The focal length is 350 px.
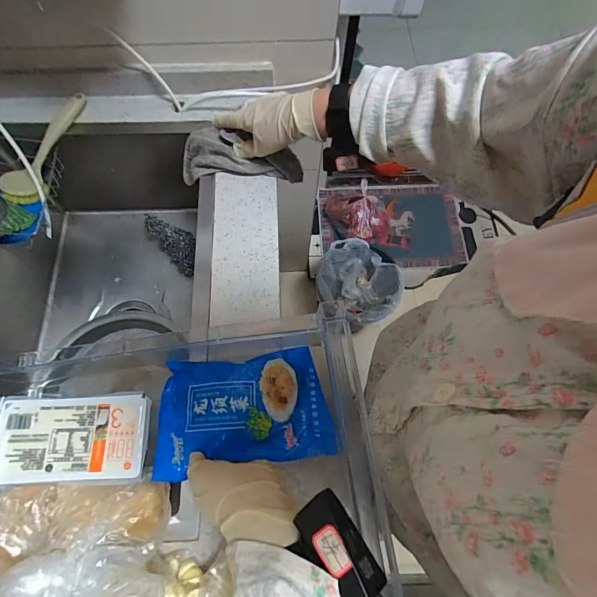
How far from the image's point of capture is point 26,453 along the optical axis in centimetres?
37.6

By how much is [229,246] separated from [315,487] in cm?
33.0

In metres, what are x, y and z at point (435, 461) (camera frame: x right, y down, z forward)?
(0.085, 0.102, 0.222)

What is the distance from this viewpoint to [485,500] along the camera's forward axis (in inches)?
6.93

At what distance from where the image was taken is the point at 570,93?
21.5 centimetres

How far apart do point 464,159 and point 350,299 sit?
3.118 feet

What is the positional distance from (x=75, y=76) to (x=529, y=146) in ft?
2.297

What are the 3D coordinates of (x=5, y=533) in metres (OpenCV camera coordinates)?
(-0.290, 0.232, 0.345)

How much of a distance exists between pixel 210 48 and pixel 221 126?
0.137 meters

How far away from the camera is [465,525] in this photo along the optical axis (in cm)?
18.3

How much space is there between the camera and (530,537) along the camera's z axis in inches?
6.04

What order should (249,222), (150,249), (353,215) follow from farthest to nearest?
(353,215), (150,249), (249,222)

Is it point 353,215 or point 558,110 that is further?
point 353,215

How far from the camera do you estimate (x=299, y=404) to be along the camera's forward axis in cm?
41.2

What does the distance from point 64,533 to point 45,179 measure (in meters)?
0.570

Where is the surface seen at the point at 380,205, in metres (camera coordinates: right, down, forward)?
(0.330, -0.380, 1.421)

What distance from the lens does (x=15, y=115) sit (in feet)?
2.074

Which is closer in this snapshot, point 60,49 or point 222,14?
point 222,14

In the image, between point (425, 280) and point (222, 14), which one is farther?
point (425, 280)

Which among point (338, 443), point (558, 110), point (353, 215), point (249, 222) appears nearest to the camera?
point (558, 110)

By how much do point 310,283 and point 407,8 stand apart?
108.7 cm

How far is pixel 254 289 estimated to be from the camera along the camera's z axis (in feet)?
1.611

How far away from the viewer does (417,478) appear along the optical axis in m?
0.243
